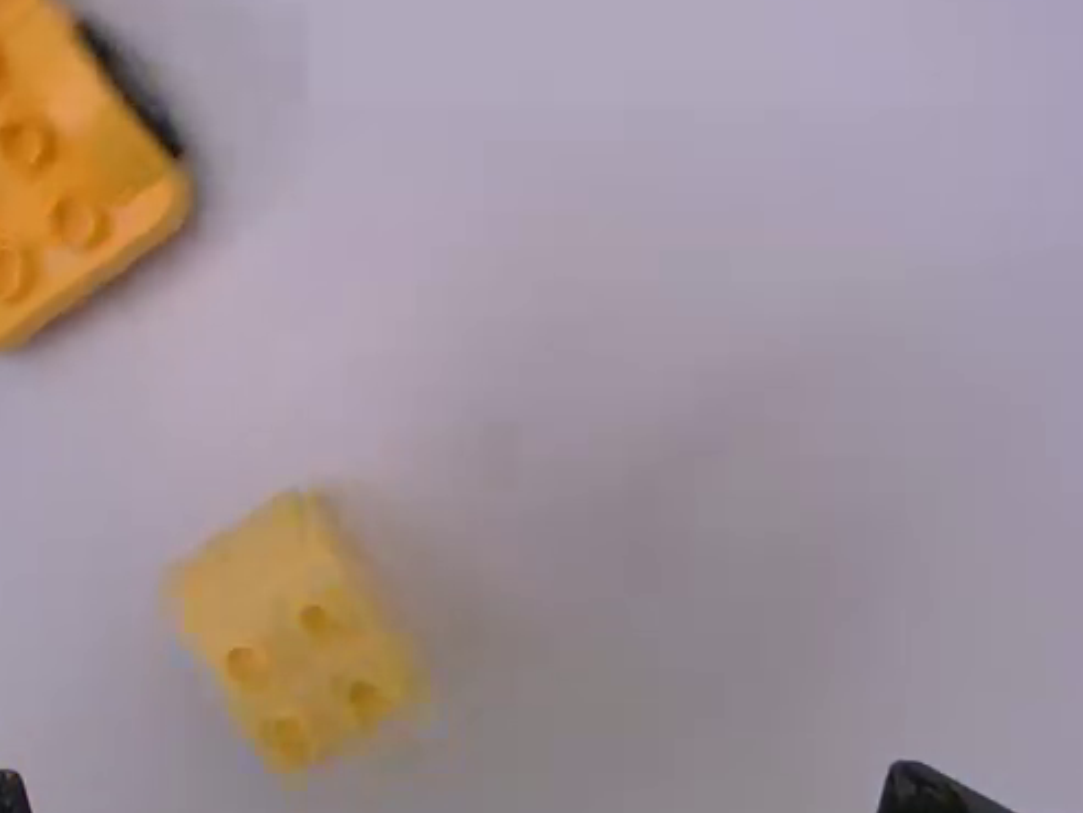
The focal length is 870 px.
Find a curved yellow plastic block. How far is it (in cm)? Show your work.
Position in the image: (275, 600)
Endpoints: (231, 529), (355, 739)
Apparent size = √((355 − 231)² + (739 − 529)²) = 244 px
Real size ≈ 4.7 cm
Distance from the camera = focal length × real size ÷ apparent size = 870 × 4.7 ÷ 244 = 16.8 cm
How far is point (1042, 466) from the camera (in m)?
0.174
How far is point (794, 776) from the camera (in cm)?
18.2
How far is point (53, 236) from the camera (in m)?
0.149
